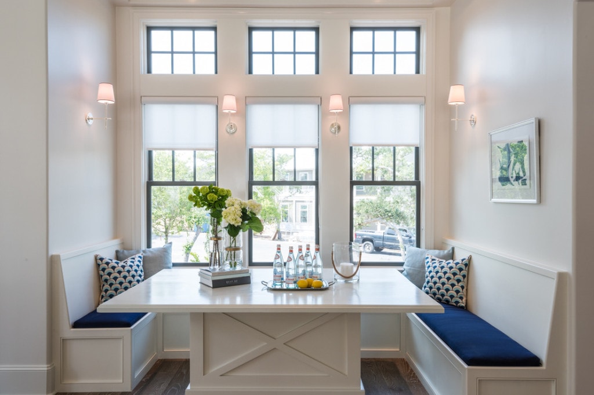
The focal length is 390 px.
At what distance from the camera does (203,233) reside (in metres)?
3.95

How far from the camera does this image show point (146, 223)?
153 inches

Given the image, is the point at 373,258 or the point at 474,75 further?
the point at 373,258

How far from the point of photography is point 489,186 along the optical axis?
2994mm

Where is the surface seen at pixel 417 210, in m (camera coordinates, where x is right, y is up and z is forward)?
(1.21, -0.13, 3.90)

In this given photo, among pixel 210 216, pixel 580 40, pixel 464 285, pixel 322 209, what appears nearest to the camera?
pixel 580 40

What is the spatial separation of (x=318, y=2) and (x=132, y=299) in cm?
303

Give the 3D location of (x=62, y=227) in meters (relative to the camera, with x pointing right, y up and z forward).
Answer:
(-1.75, -0.23, 2.92)

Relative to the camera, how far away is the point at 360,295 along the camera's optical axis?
92.0 inches

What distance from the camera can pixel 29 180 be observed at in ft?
8.97

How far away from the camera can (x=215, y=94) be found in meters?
3.80

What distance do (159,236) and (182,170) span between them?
71cm

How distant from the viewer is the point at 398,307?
214 cm

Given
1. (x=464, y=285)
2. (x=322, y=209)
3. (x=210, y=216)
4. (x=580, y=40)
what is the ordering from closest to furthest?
(x=580, y=40) < (x=210, y=216) < (x=464, y=285) < (x=322, y=209)

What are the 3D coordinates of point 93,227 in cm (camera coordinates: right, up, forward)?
(-174, -26, 334)

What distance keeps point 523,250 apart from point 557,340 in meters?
0.58

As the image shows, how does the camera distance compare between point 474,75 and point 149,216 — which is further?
point 149,216

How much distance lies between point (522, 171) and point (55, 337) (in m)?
3.47

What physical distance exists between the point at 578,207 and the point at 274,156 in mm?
2550

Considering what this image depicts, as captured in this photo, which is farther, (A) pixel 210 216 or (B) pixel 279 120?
(B) pixel 279 120

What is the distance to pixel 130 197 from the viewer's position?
3.79 meters

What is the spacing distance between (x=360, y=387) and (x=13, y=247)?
2.56 metres

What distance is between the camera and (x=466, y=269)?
324 centimetres
